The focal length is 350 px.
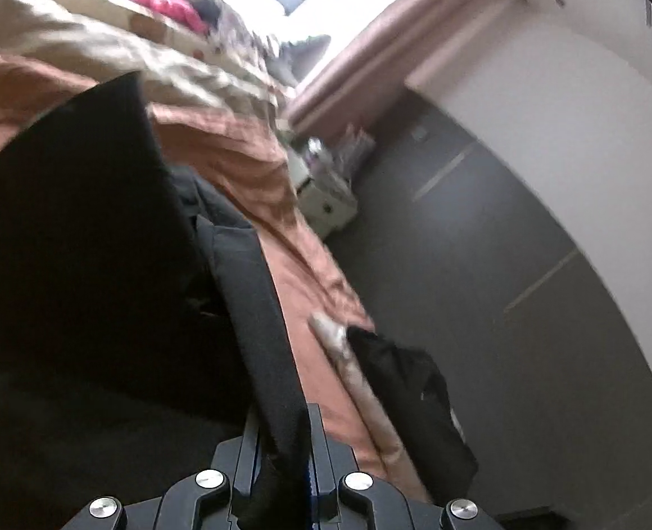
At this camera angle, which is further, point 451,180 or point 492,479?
point 451,180

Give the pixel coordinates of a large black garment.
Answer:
(77, 292)

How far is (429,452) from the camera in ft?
1.651

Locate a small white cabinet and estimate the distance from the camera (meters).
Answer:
(324, 197), 1.622 meters

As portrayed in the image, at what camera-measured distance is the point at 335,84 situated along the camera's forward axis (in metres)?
1.545

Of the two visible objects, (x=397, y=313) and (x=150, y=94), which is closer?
(x=150, y=94)

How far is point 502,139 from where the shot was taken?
1.475 m

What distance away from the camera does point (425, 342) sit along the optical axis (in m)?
1.462

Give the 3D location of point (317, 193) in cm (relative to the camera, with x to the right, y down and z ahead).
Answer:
(-3.2, -33.2, 158.3)

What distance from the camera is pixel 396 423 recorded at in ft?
1.714

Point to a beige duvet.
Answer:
(99, 45)

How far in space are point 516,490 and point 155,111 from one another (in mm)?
1713

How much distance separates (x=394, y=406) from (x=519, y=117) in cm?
160.2

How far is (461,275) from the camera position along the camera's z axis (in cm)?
144.9

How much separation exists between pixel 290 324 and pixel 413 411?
255 millimetres

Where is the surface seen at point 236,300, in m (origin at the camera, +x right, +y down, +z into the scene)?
(-0.032, 0.013, 0.121)

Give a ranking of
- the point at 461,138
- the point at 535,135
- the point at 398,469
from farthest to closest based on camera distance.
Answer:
the point at 461,138 > the point at 535,135 > the point at 398,469

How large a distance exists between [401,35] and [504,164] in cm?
80.9

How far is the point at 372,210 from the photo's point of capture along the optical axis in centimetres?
180.1

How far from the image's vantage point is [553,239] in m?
1.240
